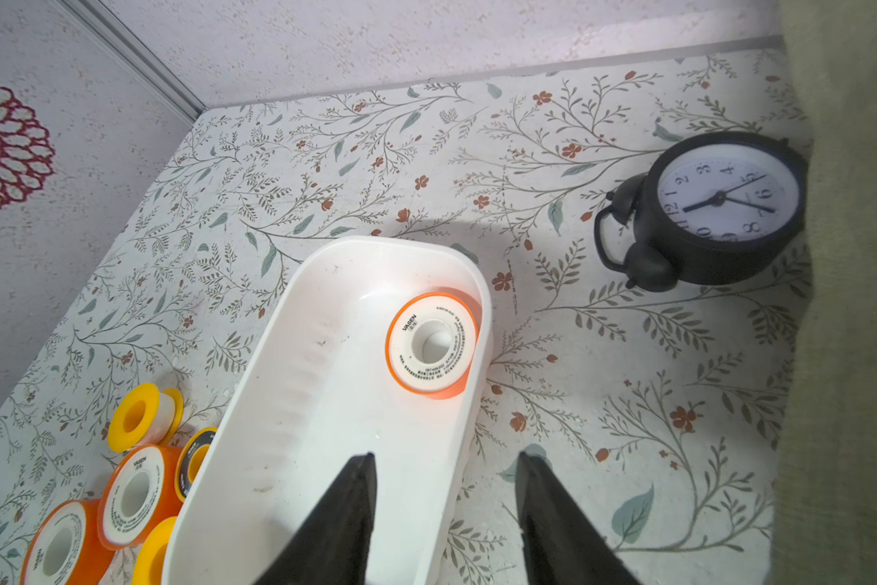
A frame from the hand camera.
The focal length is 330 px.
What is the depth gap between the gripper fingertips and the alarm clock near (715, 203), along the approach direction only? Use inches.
About 6.0 in, forward only.
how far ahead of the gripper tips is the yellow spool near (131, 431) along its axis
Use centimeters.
15.6 cm in the pointing direction.
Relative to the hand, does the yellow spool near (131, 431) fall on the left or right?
The answer is left.
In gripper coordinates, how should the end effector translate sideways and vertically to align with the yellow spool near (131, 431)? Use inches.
It's 11.6 in left and 6.4 in down.
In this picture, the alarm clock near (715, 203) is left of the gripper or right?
Should be right.
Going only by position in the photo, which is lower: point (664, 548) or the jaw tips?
Point (664, 548) is lower in the photo.
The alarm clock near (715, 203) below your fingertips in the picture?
No.
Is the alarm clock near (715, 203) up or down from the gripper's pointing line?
Move up.
